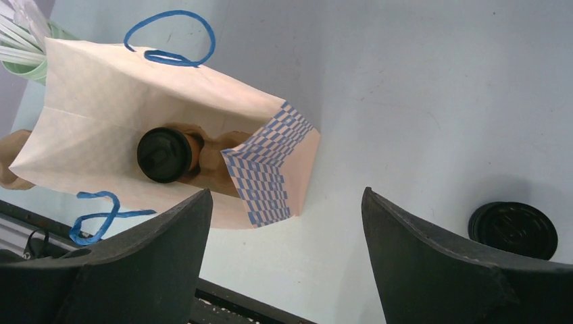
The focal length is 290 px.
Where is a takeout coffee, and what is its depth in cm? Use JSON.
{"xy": [165, 155], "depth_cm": 44.7}
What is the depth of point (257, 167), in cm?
30.7
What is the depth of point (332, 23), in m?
0.543
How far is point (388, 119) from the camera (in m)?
0.507
